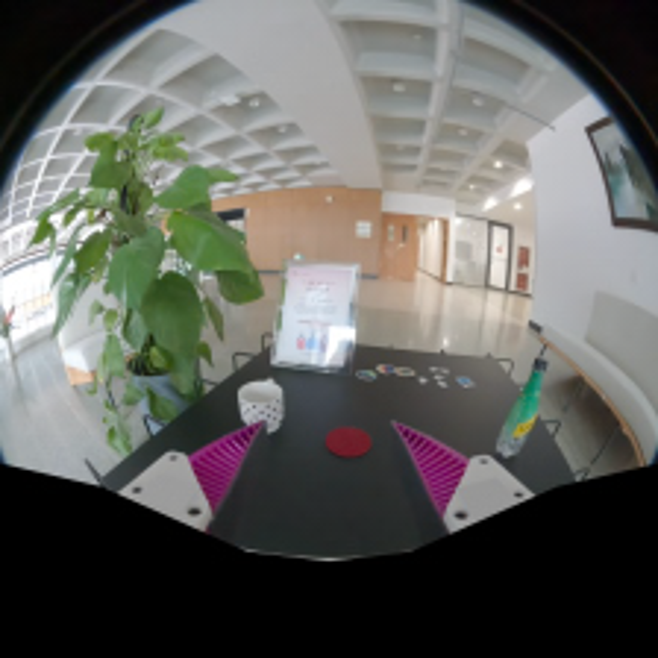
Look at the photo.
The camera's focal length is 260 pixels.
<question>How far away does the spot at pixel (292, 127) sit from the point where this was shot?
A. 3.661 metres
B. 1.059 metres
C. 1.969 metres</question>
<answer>A</answer>
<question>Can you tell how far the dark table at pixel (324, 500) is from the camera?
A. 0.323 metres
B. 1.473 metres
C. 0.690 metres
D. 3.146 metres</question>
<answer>A</answer>
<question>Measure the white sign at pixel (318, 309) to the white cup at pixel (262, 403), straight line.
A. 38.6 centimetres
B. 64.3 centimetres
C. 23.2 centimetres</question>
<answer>A</answer>
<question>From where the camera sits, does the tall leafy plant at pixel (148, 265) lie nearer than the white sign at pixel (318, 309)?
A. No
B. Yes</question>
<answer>B</answer>
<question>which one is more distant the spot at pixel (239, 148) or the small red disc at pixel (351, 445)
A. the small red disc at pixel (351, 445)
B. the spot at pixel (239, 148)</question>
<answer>B</answer>
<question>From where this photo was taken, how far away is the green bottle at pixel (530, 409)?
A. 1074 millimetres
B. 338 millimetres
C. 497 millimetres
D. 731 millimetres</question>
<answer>B</answer>
